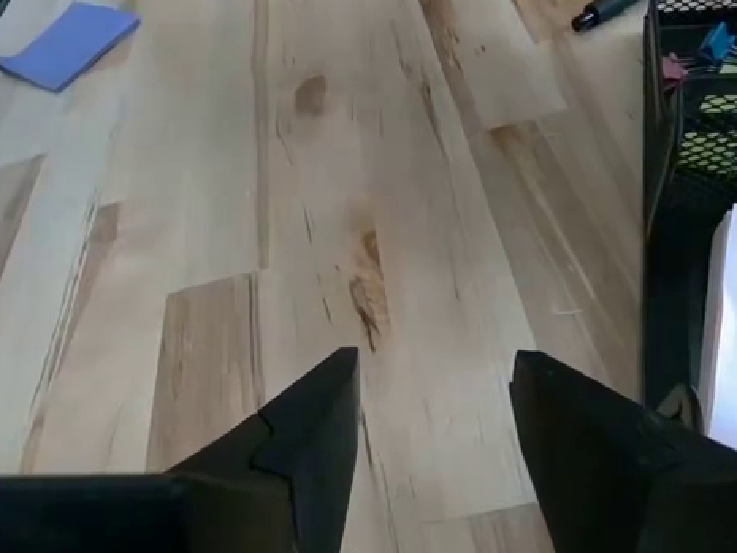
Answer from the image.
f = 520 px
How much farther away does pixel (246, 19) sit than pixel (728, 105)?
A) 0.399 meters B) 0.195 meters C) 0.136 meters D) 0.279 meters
B
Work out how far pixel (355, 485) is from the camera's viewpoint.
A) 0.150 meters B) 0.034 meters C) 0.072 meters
A
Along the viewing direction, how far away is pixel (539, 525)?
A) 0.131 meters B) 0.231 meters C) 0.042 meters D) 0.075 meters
A
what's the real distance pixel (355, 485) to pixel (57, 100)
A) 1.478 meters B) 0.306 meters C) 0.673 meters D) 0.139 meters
B
